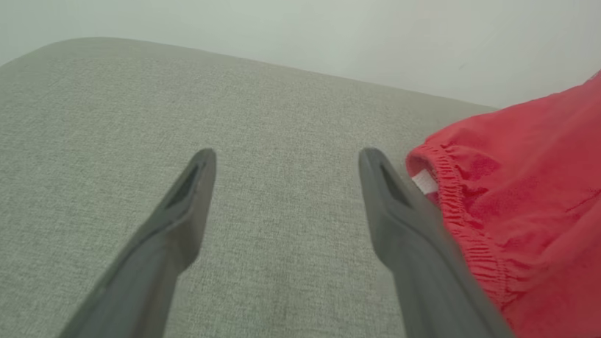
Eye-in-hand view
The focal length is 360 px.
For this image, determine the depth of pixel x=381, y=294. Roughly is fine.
roughly 0.21 meters
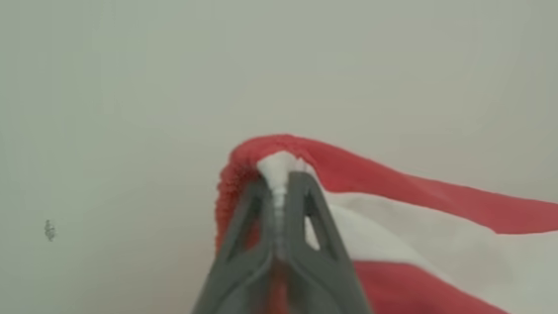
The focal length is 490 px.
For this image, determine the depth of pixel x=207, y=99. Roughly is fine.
roughly 0.23 meters
